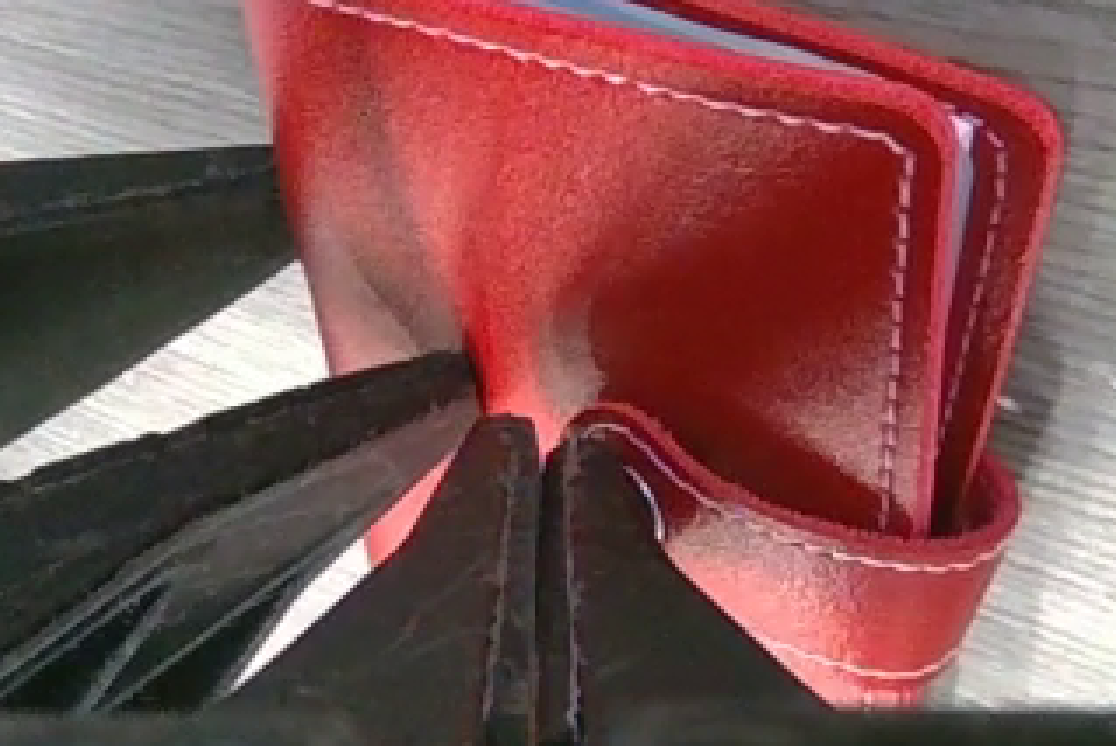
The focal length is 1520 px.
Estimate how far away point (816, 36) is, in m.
0.128
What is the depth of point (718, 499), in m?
0.143
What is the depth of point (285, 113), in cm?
15.2
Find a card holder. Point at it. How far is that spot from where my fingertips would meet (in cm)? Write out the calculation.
Where the fingertips would meet: at (543, 451), depth ≈ 14.9 cm
Card holder: at (645, 187), depth ≈ 13.0 cm
Ahead = object depth - fingertip depth = 13.0 - 14.9 = -1.9 cm
Right of the fingertips ≈ 0.9 cm
Down from the fingertips ≈ -2.5 cm
Total distance = √(ahead² + right² + down²) = √((-1.9)² + 0.9² + (-2.5)²) = 3.3 cm
